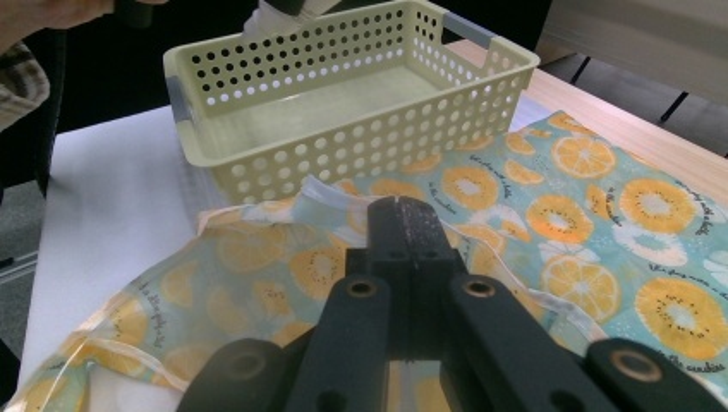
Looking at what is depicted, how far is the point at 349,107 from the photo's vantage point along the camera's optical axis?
0.428 metres

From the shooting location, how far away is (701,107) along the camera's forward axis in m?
1.495

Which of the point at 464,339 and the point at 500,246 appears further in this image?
the point at 500,246

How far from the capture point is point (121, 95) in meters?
0.788

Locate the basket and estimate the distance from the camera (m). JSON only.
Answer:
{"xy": [344, 145], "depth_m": 0.278}

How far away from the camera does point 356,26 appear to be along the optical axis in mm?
434

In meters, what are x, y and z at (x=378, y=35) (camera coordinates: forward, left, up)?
(0.452, -0.018, 0.207)

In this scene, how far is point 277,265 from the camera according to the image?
241 millimetres

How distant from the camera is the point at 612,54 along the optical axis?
1.353 meters

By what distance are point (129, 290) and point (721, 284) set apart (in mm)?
378

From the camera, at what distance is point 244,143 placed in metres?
0.389

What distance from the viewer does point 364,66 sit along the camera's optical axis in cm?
46.8

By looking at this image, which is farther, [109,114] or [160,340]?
[109,114]

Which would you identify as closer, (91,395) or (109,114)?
(91,395)

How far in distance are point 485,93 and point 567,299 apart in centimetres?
17.3

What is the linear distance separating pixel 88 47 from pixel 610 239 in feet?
2.890

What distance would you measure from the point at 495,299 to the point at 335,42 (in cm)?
42.7

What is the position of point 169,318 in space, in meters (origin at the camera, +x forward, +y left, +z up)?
(0.235, 0.123, -0.072)
